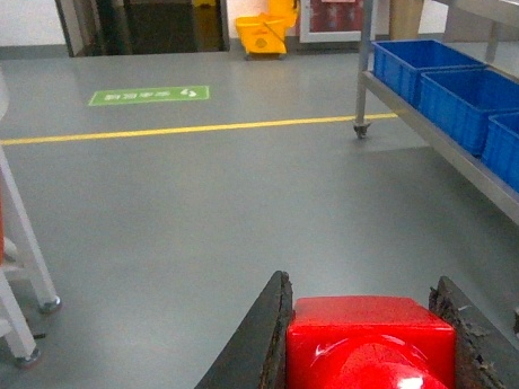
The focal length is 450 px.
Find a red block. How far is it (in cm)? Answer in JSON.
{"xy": [369, 356], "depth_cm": 7.4}
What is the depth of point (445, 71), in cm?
190.9
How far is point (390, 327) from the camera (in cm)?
8.2
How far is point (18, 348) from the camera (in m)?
1.234
